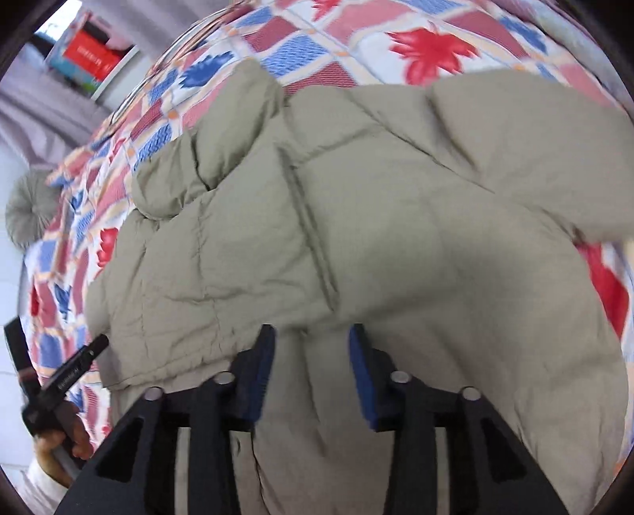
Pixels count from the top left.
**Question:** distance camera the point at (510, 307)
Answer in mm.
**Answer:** Maybe 93 mm.

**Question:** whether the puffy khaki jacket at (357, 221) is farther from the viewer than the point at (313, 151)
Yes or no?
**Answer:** No.

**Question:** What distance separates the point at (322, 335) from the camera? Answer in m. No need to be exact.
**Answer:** It's about 0.14 m away.

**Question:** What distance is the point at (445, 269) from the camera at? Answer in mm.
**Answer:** Depth: 116 mm.

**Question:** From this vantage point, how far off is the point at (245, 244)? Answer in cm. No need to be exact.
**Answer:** About 17 cm from the camera.

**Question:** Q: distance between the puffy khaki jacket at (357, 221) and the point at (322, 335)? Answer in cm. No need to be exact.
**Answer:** Just about 7 cm.

